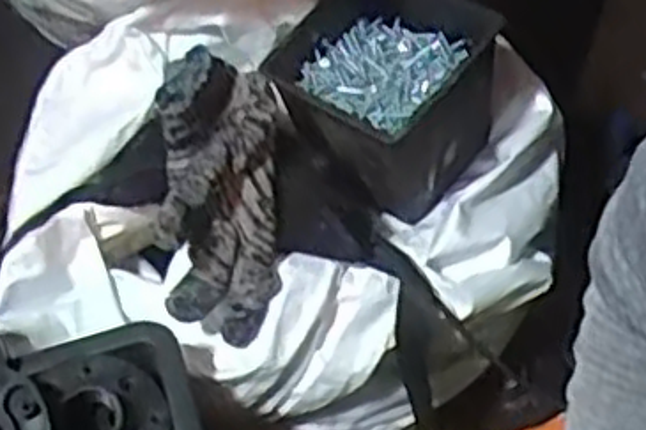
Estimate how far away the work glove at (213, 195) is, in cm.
70.1
